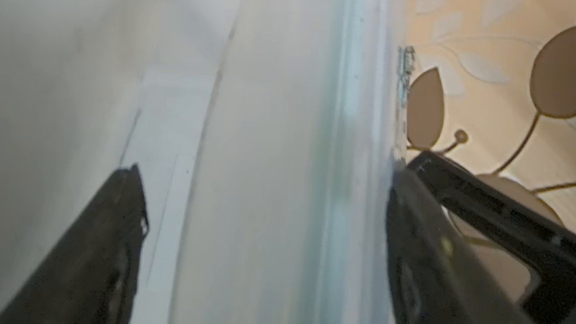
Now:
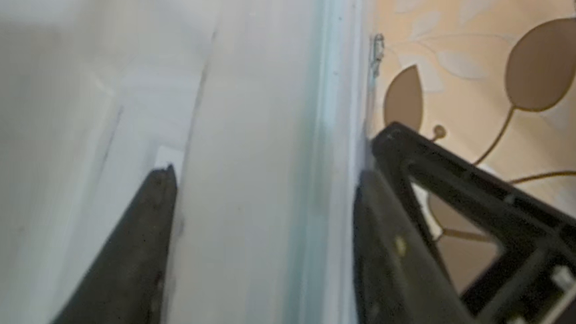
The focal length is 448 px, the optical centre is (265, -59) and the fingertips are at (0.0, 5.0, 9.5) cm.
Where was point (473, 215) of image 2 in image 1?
[514, 250]
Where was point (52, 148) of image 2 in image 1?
[74, 154]
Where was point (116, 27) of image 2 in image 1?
[141, 29]
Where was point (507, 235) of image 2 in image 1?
[548, 271]
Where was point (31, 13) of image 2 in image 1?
[55, 14]
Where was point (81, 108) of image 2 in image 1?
[101, 111]
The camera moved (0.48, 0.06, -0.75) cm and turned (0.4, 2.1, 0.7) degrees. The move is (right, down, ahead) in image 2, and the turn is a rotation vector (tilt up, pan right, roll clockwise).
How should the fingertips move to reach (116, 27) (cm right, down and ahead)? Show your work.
In image 1: (141, 29)
Lens distortion: small
Corrected for the turn = (141, 29) rotated by (-0.4, -2.1, -0.7) degrees = (124, 35)
Disparity in x = 124 − 116 = 8 px, too small to triangulate
Depth ≈ 13.3 cm
Right of the camera ≈ -4.4 cm
Down from the camera ≈ 2.4 cm
Offset = (right, down, depth) − fingertips = (-4.4, 2.4, 13.3) − (0.0, 5.0, 9.5) = (-4.4, -2.6, 3.8) cm
If I closed now, would that point be between the fingertips? no
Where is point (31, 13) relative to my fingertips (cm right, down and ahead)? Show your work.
In image 1: (55, 14)
Lens distortion: small
Corrected for the turn = (55, 14) rotated by (-0.4, -2.1, -0.7) degrees = (35, 21)
Disparity in y = 21 − 13 = 8 px, too small to triangulate
Depth ≈ 10.4 cm
Right of the camera = (x − centre x) × depth ÷ focal length = (31 − 265) × 10.4 ÷ 448 = -5.4 cm
Down from the camera = (y − centre y) × depth ÷ focal length = (13 − (-59)) × 10.4 ÷ 448 = 1.7 cm
Offset = (right, down, depth) − fingertips = (-5.4, 1.7, 10.4) − (0.0, 5.0, 9.5) = (-5.4, -3.3, 0.9) cm
If I closed now, would that point be between the fingertips? no
